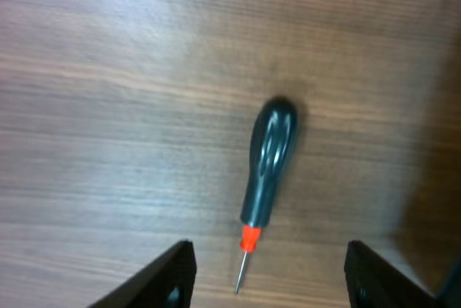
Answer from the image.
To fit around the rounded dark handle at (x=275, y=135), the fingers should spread 2.1 cm.
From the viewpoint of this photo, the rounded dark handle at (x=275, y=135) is 13.5 cm away.
